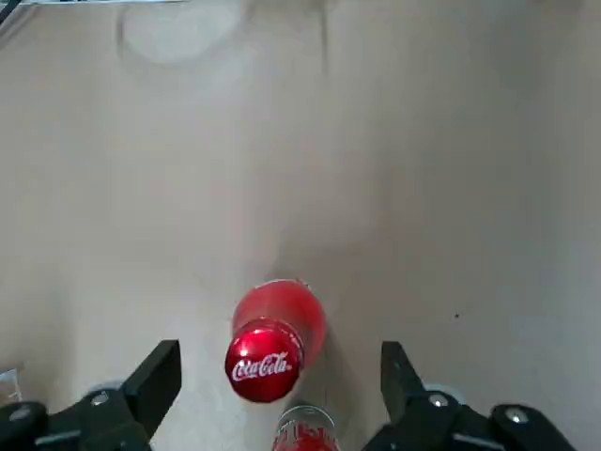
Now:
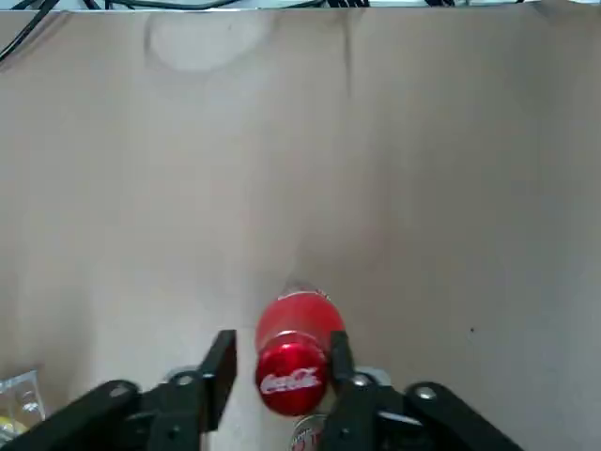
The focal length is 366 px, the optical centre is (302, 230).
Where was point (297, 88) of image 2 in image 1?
[274, 75]
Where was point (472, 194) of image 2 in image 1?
[456, 177]
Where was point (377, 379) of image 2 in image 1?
on the gripper
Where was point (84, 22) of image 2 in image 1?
[55, 14]
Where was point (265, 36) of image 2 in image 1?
[241, 23]
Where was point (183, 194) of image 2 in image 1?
[162, 186]
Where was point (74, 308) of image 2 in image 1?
[54, 305]
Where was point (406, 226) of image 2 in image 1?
[388, 213]
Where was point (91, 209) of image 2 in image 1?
[69, 204]
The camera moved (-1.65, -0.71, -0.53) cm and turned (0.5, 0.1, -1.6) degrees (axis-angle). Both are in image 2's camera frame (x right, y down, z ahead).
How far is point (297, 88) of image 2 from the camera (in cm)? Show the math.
Match in image 1: (274, 75)
Lens distortion: small
Without the rotation = (274, 75) rotated by (-0.5, -0.1, 1.6) degrees = (278, 78)
Disparity in x = 278 - 297 = -19 px
Pixels from centre = 278 - 302 = -24 px
Depth = (focal length · move right - pixels from centre · move ahead) / disparity = (366 · (-1.65) - (-24) · (-0.53)) / (-19) = (-603.9 - 12.72) / (-19) = -616.62 / (-19) = 32.5 cm
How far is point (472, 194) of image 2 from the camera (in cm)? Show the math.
Match in image 1: (456, 177)
Lens distortion: small
Without the rotation = (456, 177) rotated by (-0.5, -0.1, 1.6) degrees = (456, 185)
Disparity in x = 456 - 472 = -16 px
Pixels from centre = 456 - 302 = 154 px
Depth = (focal length · move right - pixels from centre · move ahead) / disparity = (366 · (-1.65) - 154 · (-0.53)) / (-16) = (-603.9 - (-81.62)) / (-16) = -522.28 / (-16) = 32.6 cm
